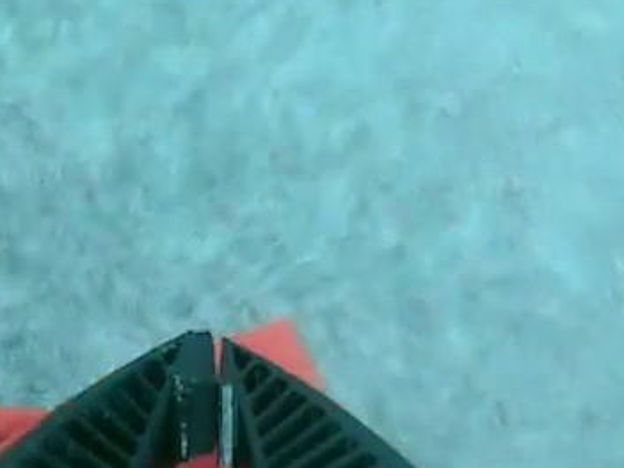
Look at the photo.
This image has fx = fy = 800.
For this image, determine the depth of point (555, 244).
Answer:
24.9 centimeters
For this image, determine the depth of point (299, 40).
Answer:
22.3 centimeters
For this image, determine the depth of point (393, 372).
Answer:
21.0 centimeters
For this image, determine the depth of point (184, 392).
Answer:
12.3 centimeters
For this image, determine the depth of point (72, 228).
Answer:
17.7 centimeters
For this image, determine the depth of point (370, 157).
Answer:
22.4 centimeters
